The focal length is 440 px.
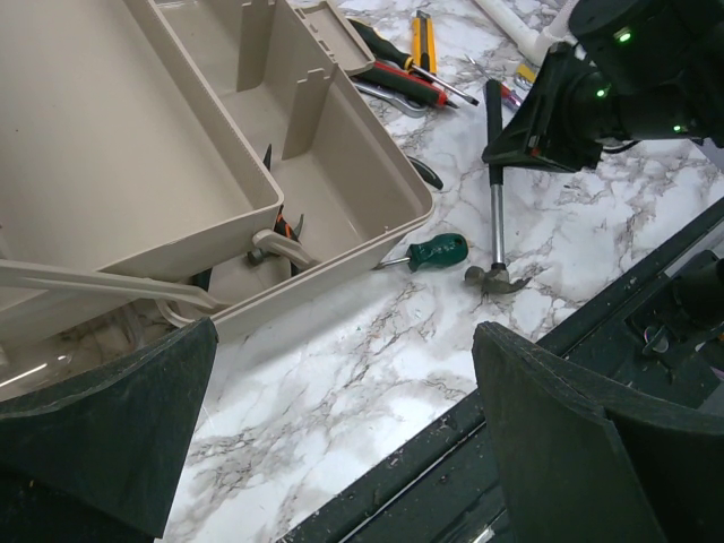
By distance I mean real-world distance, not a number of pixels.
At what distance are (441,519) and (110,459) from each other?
0.33 metres

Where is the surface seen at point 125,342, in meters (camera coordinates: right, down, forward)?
(-0.187, 0.051, 0.343)

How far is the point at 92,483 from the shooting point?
8.1 cm

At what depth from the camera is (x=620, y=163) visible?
2.011 ft

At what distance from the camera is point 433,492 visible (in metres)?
0.36

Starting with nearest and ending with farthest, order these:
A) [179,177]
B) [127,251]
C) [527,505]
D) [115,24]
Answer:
[527,505]
[127,251]
[179,177]
[115,24]

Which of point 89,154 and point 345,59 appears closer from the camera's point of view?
point 89,154

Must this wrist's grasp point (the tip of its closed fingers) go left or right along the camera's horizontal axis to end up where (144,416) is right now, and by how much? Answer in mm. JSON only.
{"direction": "left", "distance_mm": 44}

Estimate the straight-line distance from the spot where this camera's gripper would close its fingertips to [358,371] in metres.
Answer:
0.25

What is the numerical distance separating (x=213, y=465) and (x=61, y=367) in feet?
0.45

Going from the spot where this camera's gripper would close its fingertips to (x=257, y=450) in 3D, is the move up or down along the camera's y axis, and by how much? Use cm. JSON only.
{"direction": "down", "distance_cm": 11.5}

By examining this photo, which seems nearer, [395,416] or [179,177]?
[179,177]

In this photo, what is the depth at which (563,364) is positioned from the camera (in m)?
0.10

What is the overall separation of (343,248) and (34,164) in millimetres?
248

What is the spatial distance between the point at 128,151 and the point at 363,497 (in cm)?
30.0

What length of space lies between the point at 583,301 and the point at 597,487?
0.46 meters

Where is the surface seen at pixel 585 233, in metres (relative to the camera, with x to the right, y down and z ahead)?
(0.268, -0.053, 0.536)

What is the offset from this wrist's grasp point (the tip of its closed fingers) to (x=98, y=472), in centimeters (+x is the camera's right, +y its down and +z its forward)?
(-4.4, 1.8, -6.6)

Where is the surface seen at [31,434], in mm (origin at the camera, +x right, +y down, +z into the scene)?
(-50, 24, 66)

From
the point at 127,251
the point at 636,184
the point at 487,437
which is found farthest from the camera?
the point at 636,184

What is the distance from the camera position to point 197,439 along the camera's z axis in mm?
332

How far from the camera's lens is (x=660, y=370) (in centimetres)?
47.4

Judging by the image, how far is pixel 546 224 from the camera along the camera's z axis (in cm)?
52.4

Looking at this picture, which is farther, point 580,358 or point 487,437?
point 580,358

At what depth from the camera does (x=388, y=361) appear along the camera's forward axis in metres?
0.40

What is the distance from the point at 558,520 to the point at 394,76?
523 mm

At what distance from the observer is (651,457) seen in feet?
0.20
